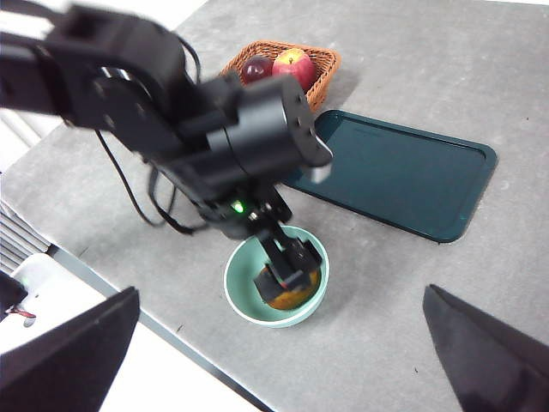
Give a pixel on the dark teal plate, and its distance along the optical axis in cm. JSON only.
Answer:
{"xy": [395, 172], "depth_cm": 53.5}

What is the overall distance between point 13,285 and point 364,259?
0.488 m

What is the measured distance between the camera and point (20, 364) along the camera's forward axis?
0.257 feet

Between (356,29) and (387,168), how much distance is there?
0.369 metres

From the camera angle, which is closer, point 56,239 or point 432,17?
point 56,239

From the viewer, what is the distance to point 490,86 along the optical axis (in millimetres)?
593

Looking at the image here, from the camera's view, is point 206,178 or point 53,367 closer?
point 53,367

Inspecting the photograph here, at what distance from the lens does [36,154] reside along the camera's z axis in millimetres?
769

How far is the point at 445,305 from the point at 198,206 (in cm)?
25.6

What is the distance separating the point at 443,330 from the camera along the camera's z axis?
0.109 meters

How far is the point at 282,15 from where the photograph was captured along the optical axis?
2.842ft

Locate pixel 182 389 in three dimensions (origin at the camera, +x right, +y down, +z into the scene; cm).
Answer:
(-11.1, 20.6, 43.5)

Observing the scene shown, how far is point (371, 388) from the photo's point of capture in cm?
39.0

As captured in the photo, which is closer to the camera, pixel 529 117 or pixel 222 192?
pixel 222 192

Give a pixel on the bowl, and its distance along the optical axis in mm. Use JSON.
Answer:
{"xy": [244, 293], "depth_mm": 450}

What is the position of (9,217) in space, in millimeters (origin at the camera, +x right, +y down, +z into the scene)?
(-991, 46, 1413)

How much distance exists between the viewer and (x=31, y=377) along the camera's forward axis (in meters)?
0.077

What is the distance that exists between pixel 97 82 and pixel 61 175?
563 mm

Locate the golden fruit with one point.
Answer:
(296, 296)

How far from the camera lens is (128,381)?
17.89 inches
